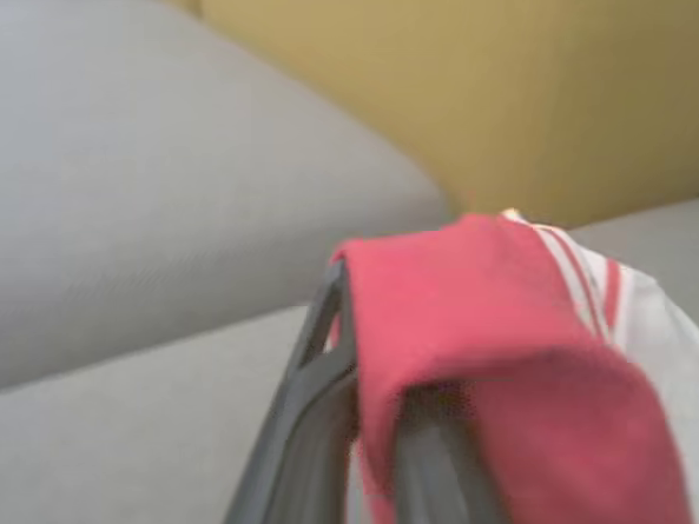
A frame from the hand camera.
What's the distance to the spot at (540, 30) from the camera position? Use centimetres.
50
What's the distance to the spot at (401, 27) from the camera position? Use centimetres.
66
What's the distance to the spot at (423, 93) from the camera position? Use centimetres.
65
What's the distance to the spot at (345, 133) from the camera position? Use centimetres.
65
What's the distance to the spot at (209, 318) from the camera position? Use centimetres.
46
